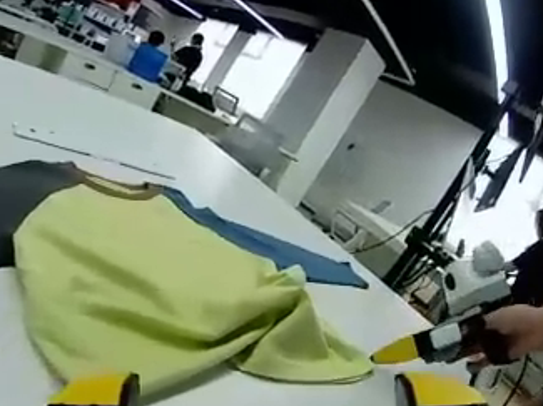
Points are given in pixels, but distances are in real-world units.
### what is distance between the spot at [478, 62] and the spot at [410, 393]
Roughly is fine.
426 centimetres

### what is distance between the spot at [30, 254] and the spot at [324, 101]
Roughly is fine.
449 centimetres

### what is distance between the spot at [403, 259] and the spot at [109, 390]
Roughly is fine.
106 centimetres

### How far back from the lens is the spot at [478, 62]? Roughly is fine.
326 centimetres

